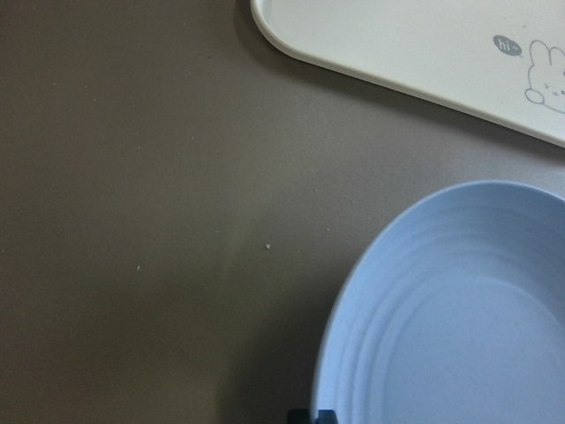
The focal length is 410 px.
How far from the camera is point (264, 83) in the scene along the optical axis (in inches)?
9.35

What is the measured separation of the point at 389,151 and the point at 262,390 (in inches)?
6.14

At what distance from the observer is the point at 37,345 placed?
0.171 meters

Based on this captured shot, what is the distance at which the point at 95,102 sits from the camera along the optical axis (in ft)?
0.668

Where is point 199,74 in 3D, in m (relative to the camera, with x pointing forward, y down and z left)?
(0.226, -0.077, 0.046)

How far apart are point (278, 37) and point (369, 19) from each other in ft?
0.240

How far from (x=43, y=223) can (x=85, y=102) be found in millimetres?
62

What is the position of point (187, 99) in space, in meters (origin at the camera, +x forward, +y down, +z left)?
(0.220, -0.062, 0.051)

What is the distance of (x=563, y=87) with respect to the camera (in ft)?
1.057

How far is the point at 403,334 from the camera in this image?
7.48 inches

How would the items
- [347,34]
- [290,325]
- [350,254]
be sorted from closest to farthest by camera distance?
[290,325] → [350,254] → [347,34]

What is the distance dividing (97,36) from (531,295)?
0.866 ft

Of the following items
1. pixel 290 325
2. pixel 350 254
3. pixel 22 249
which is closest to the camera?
pixel 22 249

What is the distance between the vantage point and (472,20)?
0.305 metres

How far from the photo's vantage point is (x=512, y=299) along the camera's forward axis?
0.214 metres

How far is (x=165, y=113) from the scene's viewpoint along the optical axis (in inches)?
8.42

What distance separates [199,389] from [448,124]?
0.728ft

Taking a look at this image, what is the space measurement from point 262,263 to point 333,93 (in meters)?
0.115

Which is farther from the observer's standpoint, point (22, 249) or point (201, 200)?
point (201, 200)

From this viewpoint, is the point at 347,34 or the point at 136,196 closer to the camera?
the point at 136,196

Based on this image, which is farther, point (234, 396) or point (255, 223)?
point (255, 223)

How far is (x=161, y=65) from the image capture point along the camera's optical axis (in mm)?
219

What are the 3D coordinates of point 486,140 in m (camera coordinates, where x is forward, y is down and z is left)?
(0.283, -0.051, -0.141)
